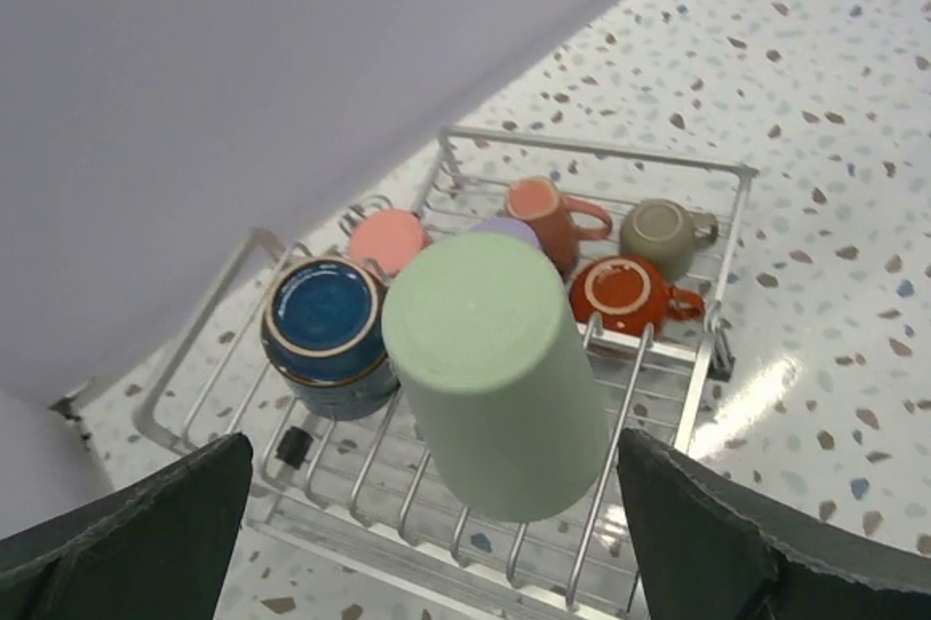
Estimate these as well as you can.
Measured from the camera, the beige cup seen at <659, 233> is 511 millimeters away.
The breadth of the mint-green cup seen at <481, 337> is about 61 millimeters.
A straight line from the mint-green cup seen at <481, 337> to the beige cup seen at <659, 233> would be 364 millimeters long.
